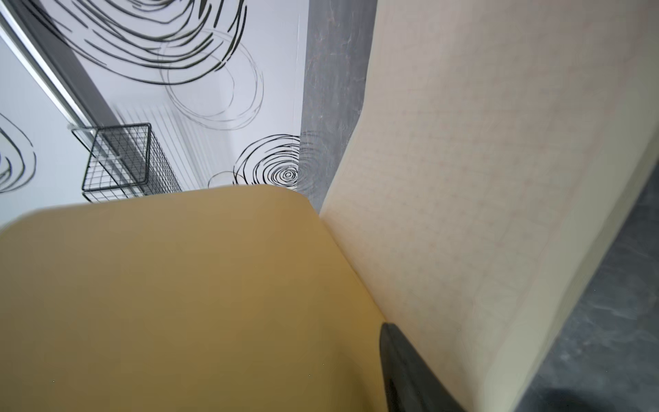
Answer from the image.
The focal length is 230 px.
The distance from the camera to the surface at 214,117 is 537 mm.
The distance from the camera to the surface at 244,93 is 513 mm.
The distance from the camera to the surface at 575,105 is 102 mm.
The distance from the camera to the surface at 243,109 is 541 mm.
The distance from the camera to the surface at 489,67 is 130 mm.
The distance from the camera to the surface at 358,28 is 261 mm.
